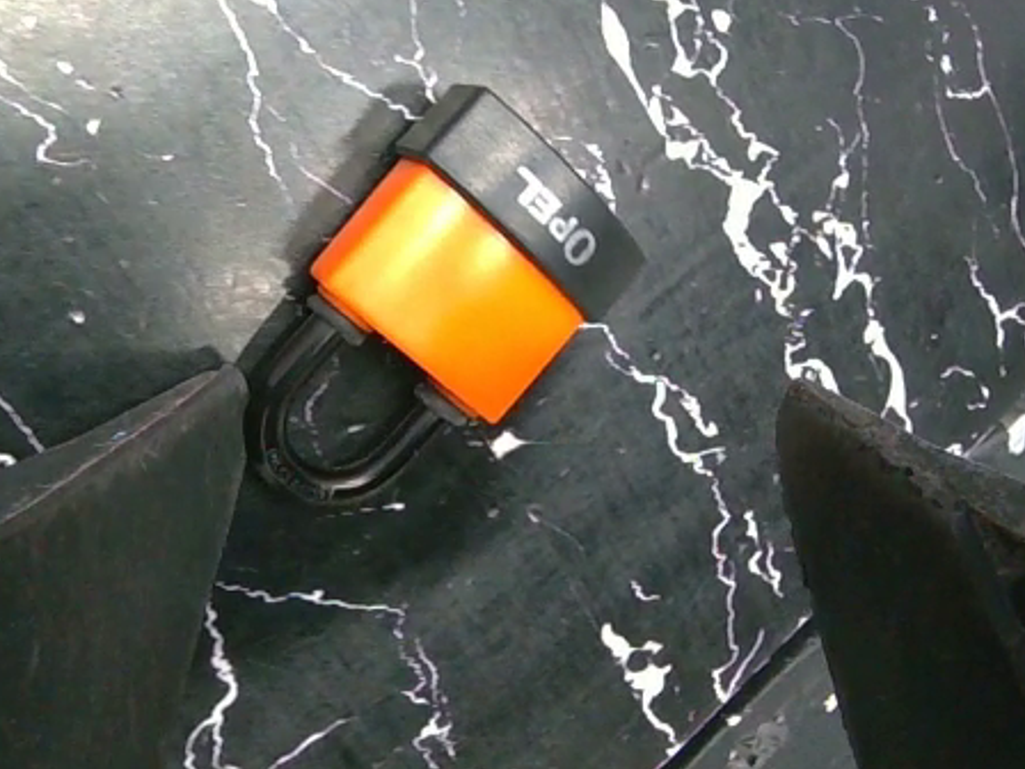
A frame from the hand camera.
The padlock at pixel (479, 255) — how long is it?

7.5cm

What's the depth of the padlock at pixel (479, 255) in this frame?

14.3cm

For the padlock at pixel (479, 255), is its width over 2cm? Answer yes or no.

Yes

